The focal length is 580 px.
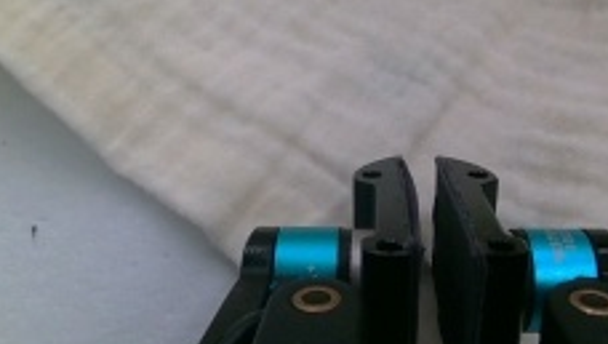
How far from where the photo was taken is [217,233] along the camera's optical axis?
102 millimetres

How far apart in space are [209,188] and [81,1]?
58 millimetres

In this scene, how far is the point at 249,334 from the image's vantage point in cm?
6.9

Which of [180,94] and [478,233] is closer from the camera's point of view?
[478,233]

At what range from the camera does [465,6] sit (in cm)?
13.0

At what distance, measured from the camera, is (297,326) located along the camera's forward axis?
0.209 feet

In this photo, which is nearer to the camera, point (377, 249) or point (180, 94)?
point (377, 249)

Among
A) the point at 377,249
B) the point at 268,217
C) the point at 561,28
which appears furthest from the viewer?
the point at 561,28

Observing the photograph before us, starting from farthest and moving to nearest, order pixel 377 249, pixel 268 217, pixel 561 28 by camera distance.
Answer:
pixel 561 28 → pixel 268 217 → pixel 377 249

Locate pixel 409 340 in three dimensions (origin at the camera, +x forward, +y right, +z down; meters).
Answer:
(0.074, 0.014, 0.022)

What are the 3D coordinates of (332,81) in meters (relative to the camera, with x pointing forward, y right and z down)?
(0.117, 0.006, -0.018)

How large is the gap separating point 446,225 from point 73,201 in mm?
79

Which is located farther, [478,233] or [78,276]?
[78,276]

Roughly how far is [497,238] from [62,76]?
90 mm

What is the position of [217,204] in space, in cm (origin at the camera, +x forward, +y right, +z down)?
(10.2, -1.5, 0.6)

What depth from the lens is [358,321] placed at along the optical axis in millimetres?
64

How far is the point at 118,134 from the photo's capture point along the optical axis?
0.117 m

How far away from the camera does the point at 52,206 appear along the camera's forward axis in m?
0.124

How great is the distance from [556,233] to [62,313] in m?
0.090

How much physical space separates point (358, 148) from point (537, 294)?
0.045 m

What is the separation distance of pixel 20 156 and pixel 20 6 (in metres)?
0.032

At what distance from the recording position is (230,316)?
0.072 metres

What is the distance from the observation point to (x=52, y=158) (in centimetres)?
12.9
